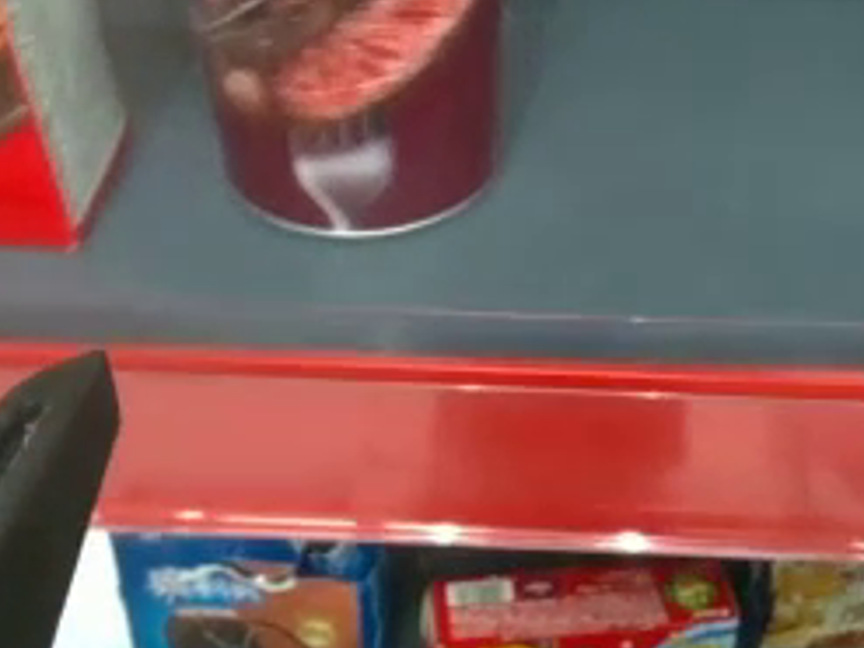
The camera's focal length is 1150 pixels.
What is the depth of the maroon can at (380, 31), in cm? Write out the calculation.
Actual size ~ 5.9 cm
Opposite edges: (197, 31), (498, 31)
Size in pixels = 498 - 197 = 301 px
Depth = focal length * actual size / size in pixels = 1150 * 5.9 / 301 = 22.5 cm
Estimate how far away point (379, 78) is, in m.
0.222
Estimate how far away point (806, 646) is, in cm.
60.6
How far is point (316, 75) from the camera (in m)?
0.221
